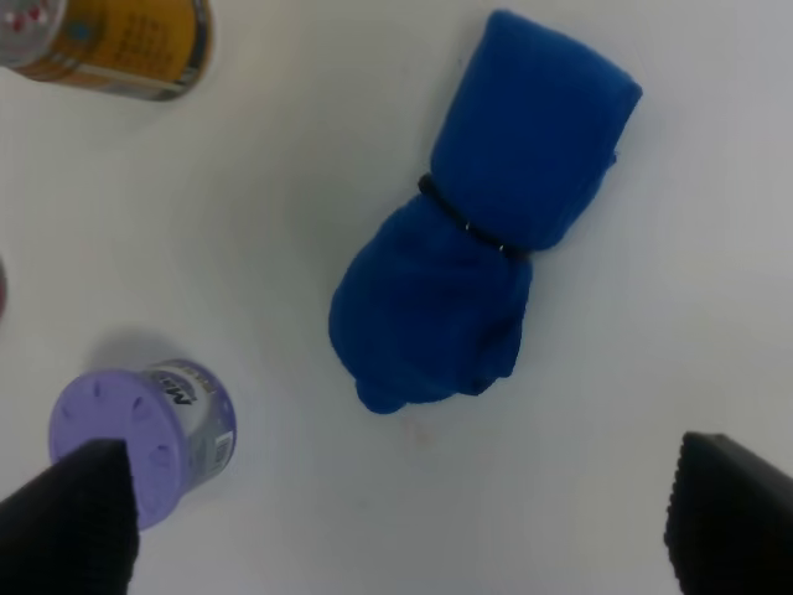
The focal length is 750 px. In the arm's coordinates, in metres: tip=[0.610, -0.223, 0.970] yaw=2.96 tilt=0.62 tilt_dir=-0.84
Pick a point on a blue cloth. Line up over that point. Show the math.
Blue cloth: at (428, 309)
Where the gripper would land: (641, 357)
Error right in the image ~ -0.064 m
Error up in the image ~ 0.020 m
Image right, in the arm's axes = (cos(yaw), sin(yaw)) = (cos(2.96), sin(2.96)) = (-0.984, 0.181)
Image up, in the arm's axes = (-sin(yaw), cos(yaw)) = (-0.181, -0.984)
Move = error right * image right + error up * image up = -0.064 * (-0.984, 0.181) + 0.020 * (-0.181, -0.984) = (0.059, -0.031) m
Target = tip + move = (0.610, -0.223) + (0.059, -0.031) = (0.669, -0.254) m
Length of the move = sqrt(0.059**2 + (-0.031)**2) = 0.067 m
Lined up already (within 0.02 m)? 0.067 >= 0.02, so no
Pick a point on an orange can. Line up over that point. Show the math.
Orange can: at (133, 48)
Where the gripper would land: (641, 357)
Error right in the image ~ -0.197 m
Error up in the image ~ 0.127 m
Image right, in the arm's axes = (cos(yaw), sin(yaw)) = (cos(2.96), sin(2.96)) = (-0.984, 0.181)
Image up, in the arm's axes = (-sin(yaw), cos(yaw)) = (-0.181, -0.984)
Move = error right * image right + error up * image up = -0.197 * (-0.984, 0.181) + 0.127 * (-0.181, -0.984) = (0.171, -0.161) m
Target = tip + move = (0.610, -0.223) + (0.171, -0.161) = (0.781, -0.384) m
Length of the move = sqrt(0.171**2 + (-0.161)**2) = 0.235 m
Lined up already (within 0.02 m)? 0.235 >= 0.02, so no
